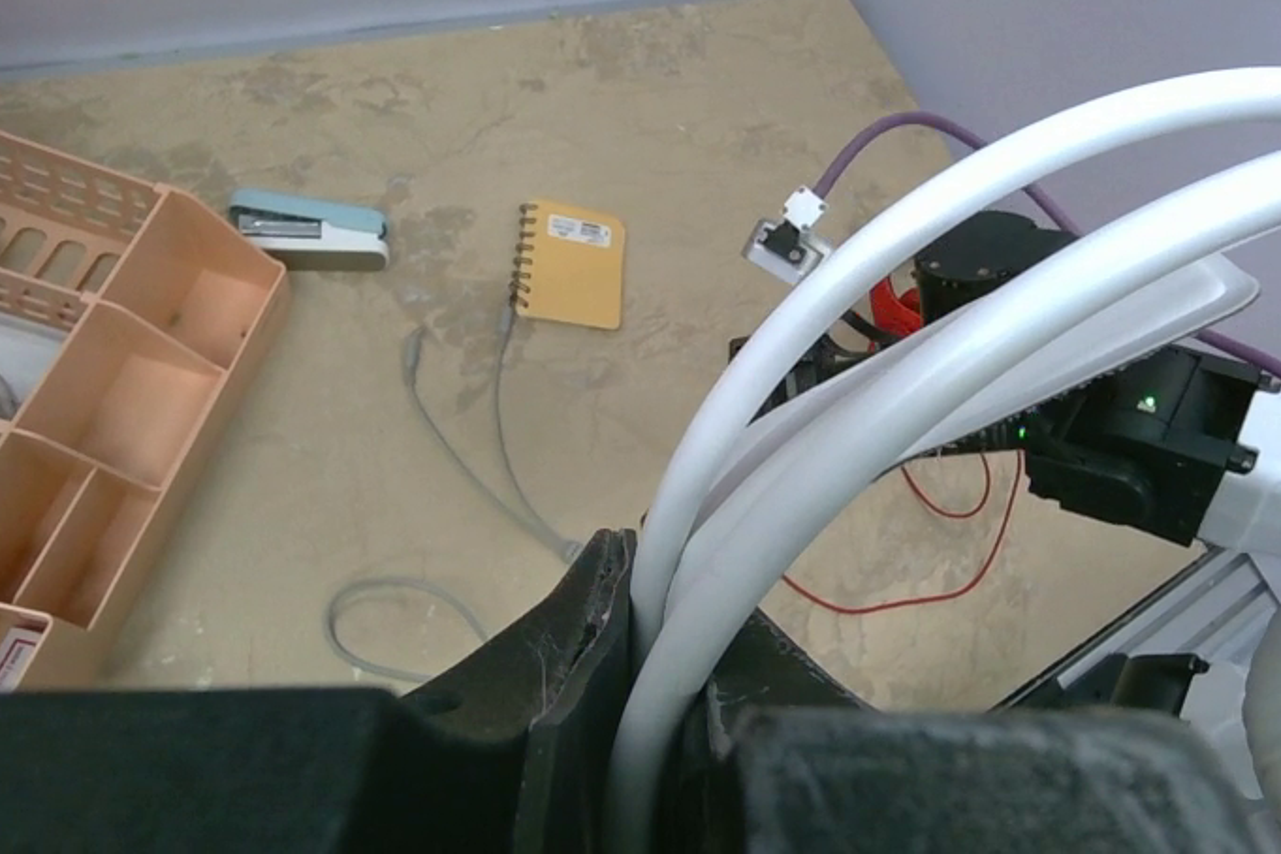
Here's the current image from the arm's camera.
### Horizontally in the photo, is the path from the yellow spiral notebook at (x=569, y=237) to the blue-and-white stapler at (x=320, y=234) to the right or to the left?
Left

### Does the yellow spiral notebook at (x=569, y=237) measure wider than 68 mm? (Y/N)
Y

